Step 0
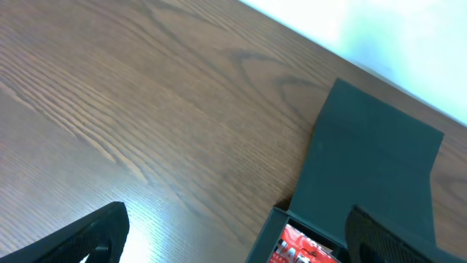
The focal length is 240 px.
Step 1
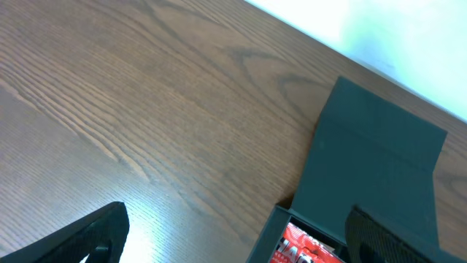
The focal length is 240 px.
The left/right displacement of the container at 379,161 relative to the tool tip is 8.8 in to the right.
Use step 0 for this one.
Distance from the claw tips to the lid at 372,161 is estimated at 13.6 in.
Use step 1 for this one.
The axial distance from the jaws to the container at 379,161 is 9.4 in.
